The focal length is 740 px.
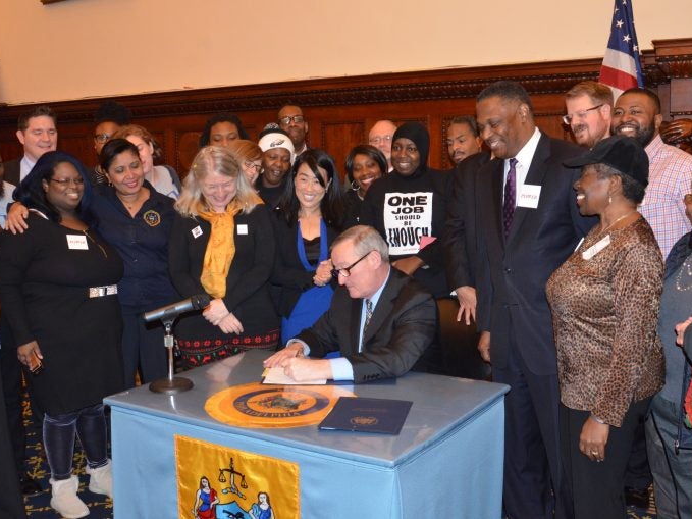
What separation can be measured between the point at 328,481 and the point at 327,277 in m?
1.68

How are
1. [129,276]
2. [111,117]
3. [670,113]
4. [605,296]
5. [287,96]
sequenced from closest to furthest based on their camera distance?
[605,296] → [129,276] → [670,113] → [111,117] → [287,96]

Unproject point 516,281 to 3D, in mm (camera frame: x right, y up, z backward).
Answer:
(689, -91, -2997)

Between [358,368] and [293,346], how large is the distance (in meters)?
0.43

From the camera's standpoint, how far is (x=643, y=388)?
99.7 inches

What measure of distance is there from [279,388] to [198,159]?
5.09ft

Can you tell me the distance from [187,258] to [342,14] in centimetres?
387

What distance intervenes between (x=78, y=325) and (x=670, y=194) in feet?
9.22

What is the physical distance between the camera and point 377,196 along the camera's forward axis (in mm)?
4044

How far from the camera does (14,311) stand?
11.3 ft

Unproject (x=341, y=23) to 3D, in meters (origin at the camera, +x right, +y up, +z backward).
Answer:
(-0.04, 2.17, -6.81)

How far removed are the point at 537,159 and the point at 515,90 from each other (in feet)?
0.97

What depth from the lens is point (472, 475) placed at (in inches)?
97.3

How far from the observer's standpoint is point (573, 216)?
295 cm

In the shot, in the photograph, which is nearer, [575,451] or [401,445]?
[401,445]

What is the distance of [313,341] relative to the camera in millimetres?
3099

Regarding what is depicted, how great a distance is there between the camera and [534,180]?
2.98 meters

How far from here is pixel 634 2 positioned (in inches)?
214

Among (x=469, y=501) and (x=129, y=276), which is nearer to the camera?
(x=469, y=501)

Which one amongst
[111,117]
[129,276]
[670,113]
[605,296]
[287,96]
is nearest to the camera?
[605,296]

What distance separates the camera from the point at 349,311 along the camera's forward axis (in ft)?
10.1

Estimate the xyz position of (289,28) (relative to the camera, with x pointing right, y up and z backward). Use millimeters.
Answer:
(-542, 2234, -7139)

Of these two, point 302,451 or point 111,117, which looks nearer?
point 302,451
